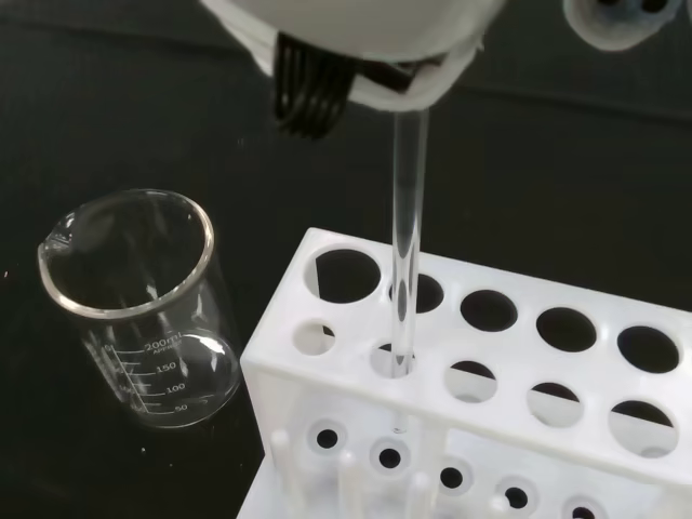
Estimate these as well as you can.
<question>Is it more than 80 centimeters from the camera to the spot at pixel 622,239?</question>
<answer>no</answer>
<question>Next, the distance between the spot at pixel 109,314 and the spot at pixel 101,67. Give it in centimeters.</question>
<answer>34.3</answer>
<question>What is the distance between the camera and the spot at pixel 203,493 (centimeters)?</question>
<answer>29.7</answer>
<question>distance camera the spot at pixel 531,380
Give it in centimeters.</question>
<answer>23.3</answer>
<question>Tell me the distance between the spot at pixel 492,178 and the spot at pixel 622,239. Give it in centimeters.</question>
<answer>8.6</answer>
